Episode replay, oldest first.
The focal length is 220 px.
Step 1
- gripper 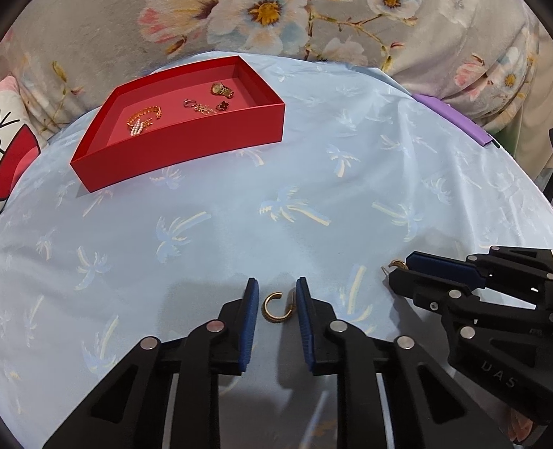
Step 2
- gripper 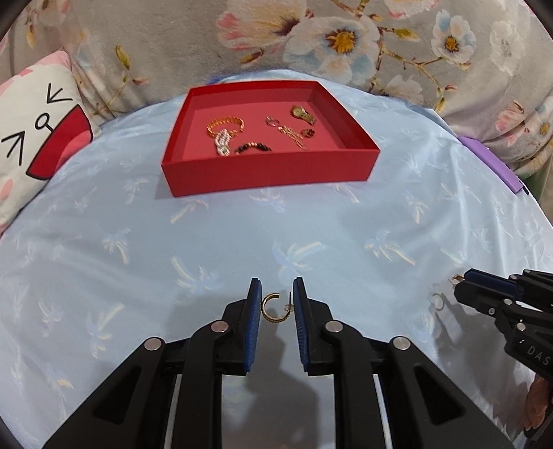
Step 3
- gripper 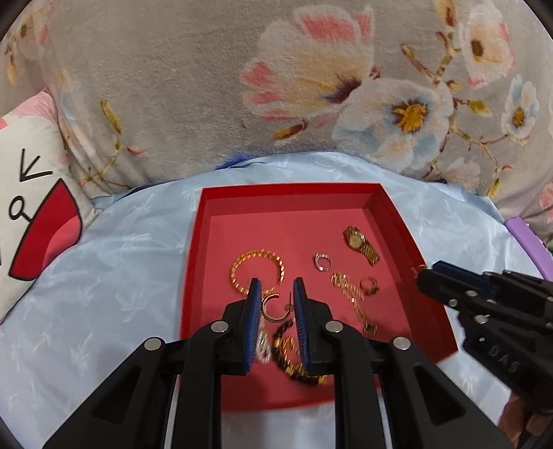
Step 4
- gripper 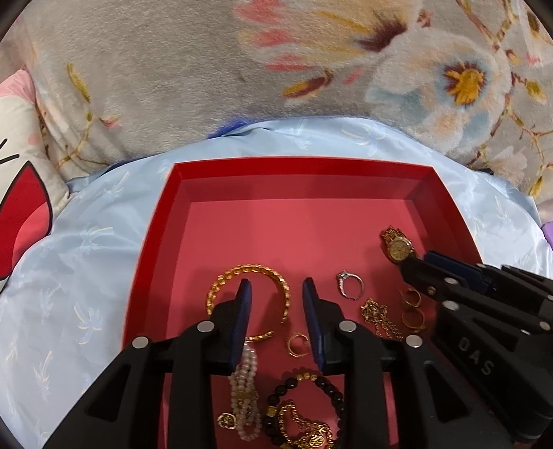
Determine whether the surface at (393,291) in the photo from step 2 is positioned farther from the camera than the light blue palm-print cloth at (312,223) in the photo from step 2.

nope

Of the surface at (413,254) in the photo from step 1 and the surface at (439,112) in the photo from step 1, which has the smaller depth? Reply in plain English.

Closer: the surface at (413,254) in the photo from step 1

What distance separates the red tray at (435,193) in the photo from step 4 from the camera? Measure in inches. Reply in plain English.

Looks like 6.7 inches.

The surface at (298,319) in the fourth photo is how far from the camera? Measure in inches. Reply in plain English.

Around 5.7 inches.

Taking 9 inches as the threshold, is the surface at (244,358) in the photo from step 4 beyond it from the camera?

nope

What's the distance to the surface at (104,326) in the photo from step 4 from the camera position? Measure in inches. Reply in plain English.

The surface at (104,326) in the photo from step 4 sits about 5.3 inches away.

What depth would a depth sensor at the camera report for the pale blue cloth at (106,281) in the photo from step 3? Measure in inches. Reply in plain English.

About 8.8 inches.

